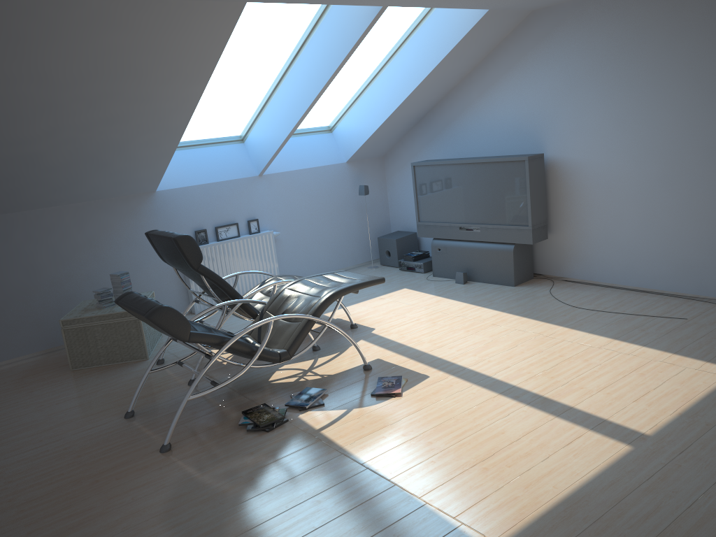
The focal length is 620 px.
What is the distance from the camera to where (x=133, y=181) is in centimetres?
663

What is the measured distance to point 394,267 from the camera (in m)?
8.67

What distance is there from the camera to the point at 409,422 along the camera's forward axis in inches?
162

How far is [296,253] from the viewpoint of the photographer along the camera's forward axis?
8.30 meters

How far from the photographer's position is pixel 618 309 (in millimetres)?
5846

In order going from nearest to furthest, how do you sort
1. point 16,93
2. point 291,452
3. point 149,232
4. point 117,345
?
point 291,452, point 16,93, point 149,232, point 117,345

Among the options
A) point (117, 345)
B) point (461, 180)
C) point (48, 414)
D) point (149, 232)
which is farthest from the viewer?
point (461, 180)

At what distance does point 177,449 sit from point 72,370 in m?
2.37

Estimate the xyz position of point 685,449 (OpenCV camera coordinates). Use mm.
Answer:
(1807, 1001, 3421)

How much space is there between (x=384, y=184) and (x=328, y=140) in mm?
1068

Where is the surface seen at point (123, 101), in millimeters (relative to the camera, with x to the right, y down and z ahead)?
(-1962, -1401, 5186)

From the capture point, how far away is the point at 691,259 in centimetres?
584

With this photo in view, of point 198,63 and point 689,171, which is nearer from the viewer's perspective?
point 198,63

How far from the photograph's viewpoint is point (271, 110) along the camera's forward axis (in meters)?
7.24

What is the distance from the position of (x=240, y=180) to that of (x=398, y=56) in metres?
2.43

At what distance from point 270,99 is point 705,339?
5.09 meters

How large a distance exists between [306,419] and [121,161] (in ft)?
11.2

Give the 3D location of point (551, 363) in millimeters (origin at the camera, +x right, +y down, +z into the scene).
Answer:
(1490, 735, 4778)

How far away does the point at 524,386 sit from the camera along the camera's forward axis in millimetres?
4445

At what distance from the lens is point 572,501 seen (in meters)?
3.09

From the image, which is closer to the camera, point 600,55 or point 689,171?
point 689,171

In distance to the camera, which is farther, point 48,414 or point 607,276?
point 607,276

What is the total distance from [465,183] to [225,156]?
2.97 metres
